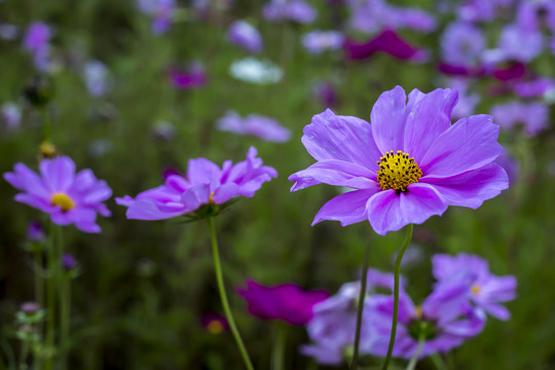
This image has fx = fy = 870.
The flower disc florets @ x=398, y=172 width?
1: 6.6cm
2: 1.5cm
3: 3.1cm
4: 13.9cm
Answer: 2
Okay, and how long is the purple cosmos flower @ x=402, y=160?
1: 7.0cm
2: 10.9cm
3: 4.6cm
Answer: 1
